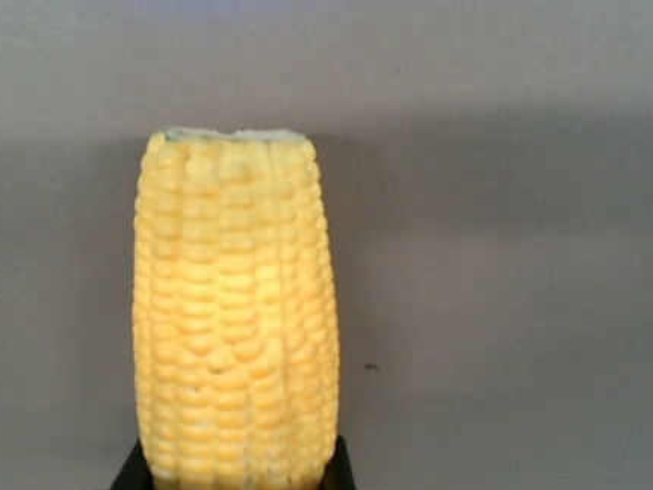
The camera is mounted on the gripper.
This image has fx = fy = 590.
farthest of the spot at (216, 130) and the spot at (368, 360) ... the spot at (368, 360)
